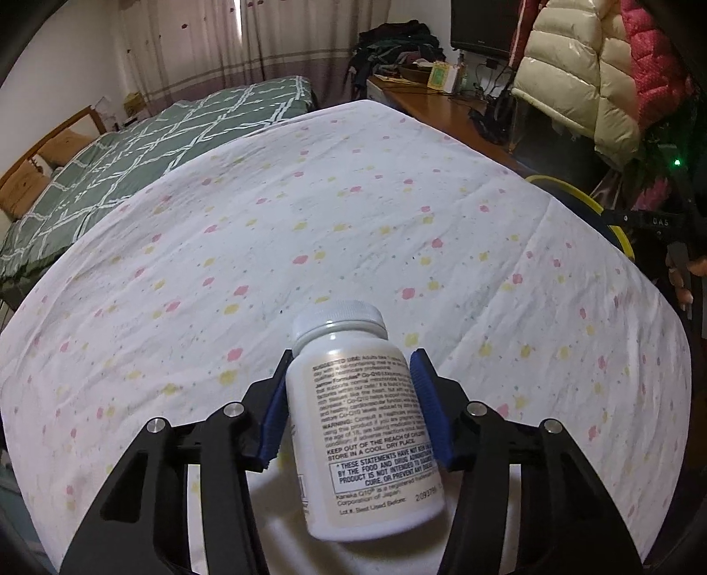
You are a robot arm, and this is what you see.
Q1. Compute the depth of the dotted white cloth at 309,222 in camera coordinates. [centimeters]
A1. About 19.6 centimeters

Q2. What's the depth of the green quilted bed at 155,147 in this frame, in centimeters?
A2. About 90.4 centimeters

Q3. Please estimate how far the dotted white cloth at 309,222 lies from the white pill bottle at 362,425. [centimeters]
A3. About 15.8 centimeters

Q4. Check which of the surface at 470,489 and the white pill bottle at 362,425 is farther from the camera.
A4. The white pill bottle at 362,425

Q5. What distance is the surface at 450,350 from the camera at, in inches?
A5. About 5.3 inches

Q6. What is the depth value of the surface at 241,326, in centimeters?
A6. About 14.4 centimeters

